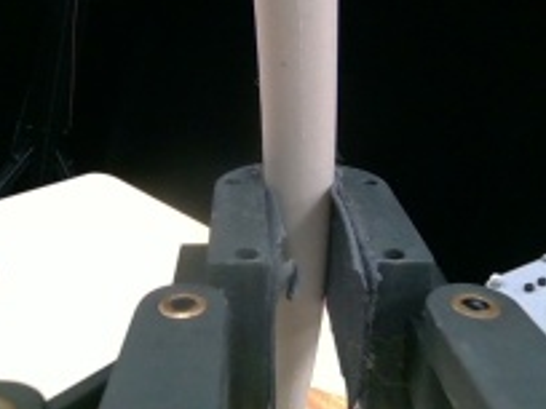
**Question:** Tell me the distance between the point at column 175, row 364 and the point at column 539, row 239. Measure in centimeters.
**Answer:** About 121.4 centimeters, straight-line.

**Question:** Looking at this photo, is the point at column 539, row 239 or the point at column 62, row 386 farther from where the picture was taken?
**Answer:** The point at column 539, row 239, it's more distant.

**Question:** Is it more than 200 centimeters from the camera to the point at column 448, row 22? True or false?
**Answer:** false

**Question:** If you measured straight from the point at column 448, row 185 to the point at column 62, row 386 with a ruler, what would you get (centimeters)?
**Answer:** Best guess: 96.7 centimeters.

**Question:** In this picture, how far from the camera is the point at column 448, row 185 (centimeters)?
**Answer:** Close to 120.1 centimeters.

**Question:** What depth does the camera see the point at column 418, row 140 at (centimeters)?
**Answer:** The depth is 120.1 centimeters.

